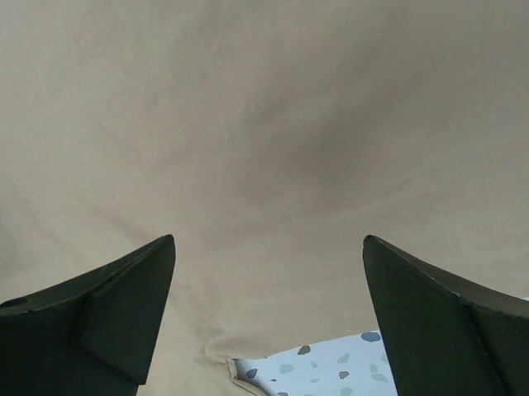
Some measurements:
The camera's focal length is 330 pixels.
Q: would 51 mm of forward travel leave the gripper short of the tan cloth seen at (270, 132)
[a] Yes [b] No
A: [a] Yes
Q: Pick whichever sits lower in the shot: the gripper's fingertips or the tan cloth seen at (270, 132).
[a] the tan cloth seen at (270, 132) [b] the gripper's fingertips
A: [b] the gripper's fingertips
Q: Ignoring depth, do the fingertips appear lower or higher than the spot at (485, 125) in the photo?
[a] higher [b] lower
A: [b] lower
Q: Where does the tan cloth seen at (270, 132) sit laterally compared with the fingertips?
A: 1 mm to the right
